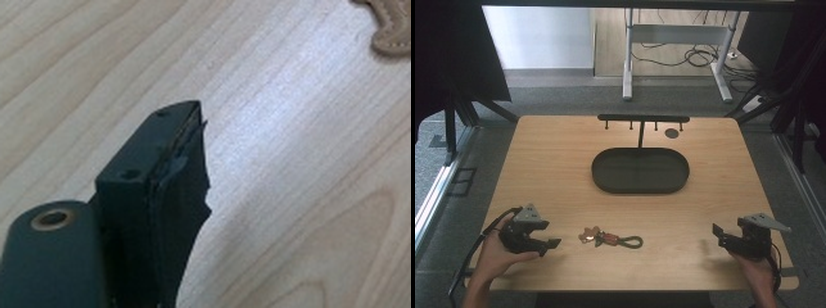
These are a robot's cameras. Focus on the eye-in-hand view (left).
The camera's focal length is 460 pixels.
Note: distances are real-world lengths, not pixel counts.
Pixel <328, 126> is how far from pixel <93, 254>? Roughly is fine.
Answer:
0.10 m.
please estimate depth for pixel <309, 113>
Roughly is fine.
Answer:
0.15 m.
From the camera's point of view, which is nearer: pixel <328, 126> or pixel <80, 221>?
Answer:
Pixel <80, 221>.
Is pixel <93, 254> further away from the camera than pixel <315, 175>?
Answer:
No.
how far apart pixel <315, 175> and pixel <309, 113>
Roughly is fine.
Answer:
0.02 m.
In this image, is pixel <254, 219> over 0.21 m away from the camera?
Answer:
No.
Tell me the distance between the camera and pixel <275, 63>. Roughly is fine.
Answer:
0.16 m.
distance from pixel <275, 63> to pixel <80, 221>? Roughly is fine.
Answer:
0.10 m.
